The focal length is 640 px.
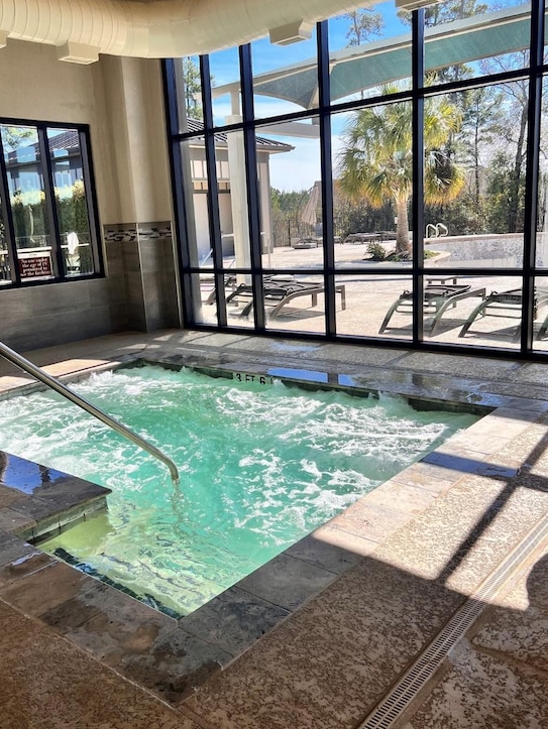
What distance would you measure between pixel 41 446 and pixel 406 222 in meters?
3.89

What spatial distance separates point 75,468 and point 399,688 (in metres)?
2.96

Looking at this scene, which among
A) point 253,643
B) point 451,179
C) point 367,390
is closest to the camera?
point 253,643

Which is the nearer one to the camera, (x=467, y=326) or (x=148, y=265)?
(x=467, y=326)

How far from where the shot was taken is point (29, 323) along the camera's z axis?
7336 millimetres

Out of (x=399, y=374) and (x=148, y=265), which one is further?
(x=148, y=265)

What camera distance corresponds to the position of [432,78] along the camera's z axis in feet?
18.8

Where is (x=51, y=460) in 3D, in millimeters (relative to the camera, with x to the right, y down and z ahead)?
(-1539, 664, 4380)

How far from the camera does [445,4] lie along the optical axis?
566cm

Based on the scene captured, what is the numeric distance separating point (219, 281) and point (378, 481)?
4.58m

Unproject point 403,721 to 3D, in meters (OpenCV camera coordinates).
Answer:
(0.35, 0.96, 1.71)

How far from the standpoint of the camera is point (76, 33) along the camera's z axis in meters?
5.25

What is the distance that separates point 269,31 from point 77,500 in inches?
157

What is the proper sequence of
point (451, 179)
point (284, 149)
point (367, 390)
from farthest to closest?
point (284, 149)
point (451, 179)
point (367, 390)

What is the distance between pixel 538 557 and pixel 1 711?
195cm

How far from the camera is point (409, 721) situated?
67.2 inches

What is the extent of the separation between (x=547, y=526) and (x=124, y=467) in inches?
105

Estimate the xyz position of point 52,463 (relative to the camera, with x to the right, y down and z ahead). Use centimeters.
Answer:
(-152, 68, 433)

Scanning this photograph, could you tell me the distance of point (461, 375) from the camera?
17.0 feet

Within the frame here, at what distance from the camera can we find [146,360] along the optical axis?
659cm

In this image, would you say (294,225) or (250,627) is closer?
(250,627)

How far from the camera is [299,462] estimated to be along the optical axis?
4141mm

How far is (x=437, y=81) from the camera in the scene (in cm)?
572
